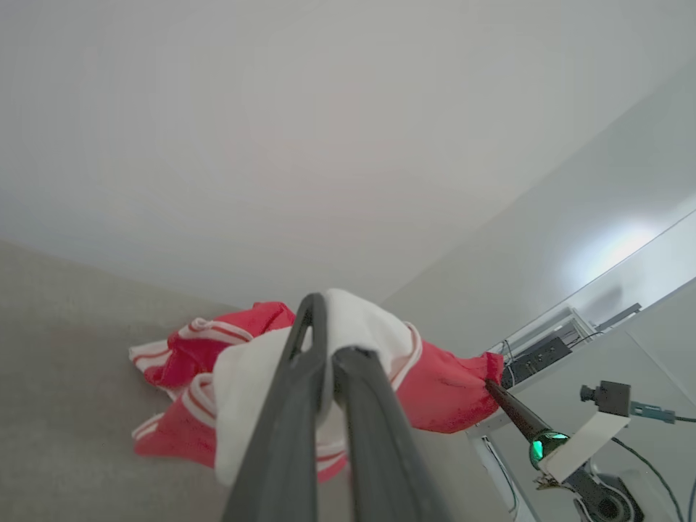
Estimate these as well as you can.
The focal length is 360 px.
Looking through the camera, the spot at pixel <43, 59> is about 10.6in away.
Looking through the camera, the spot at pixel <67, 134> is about 12.3in away.
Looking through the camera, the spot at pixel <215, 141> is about 14.4in away.
